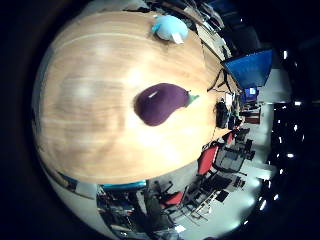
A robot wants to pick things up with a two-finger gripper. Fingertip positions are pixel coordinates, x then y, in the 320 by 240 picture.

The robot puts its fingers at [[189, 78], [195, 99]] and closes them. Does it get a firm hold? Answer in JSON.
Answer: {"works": false, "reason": "off_balance"}

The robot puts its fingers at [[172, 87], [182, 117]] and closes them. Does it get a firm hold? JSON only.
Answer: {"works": false, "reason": "finger_hits_object"}

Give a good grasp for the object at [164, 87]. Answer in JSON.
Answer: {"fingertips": [[159, 81], [173, 114]]}

